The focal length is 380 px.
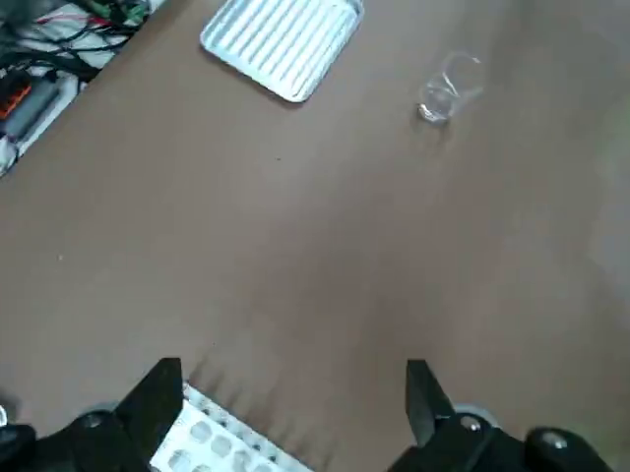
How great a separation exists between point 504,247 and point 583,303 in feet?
0.600

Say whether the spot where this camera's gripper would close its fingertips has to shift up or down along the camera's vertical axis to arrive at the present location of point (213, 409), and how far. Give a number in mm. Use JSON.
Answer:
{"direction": "down", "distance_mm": 175}

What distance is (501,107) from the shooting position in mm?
737

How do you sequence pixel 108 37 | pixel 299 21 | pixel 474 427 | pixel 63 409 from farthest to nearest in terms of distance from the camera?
pixel 299 21
pixel 108 37
pixel 63 409
pixel 474 427

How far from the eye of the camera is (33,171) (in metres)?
0.529

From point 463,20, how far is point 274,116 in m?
0.458

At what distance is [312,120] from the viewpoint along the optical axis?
0.641m

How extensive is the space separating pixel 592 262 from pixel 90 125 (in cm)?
88.9

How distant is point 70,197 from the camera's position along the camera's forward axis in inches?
20.98

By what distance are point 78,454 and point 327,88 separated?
661mm

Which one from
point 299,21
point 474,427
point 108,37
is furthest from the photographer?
point 299,21

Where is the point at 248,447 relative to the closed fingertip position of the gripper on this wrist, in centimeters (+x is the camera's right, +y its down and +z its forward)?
(-6.9, 18.5, 27.6)

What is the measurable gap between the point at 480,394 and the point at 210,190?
0.534 m

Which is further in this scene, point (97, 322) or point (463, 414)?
point (97, 322)

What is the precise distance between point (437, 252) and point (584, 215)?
32.9cm

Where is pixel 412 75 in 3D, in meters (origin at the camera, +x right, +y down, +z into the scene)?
(0.179, -0.309, 0.706)

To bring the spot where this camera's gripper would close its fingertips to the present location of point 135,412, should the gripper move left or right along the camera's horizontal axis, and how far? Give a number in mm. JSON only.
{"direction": "left", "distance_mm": 43}

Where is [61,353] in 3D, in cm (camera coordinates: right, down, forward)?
(-33.2, 14.6, 49.2)

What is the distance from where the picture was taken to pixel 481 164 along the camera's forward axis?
699 millimetres

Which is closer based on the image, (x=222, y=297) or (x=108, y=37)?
(x=222, y=297)

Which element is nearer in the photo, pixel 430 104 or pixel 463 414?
pixel 463 414

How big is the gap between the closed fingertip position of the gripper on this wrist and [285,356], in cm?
41.6

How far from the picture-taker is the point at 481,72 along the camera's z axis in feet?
2.443

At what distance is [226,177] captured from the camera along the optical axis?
0.589m

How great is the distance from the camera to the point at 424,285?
625 millimetres

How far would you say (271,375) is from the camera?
0.544 meters

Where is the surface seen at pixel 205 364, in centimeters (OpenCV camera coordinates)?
(-15.4, 17.0, 52.7)
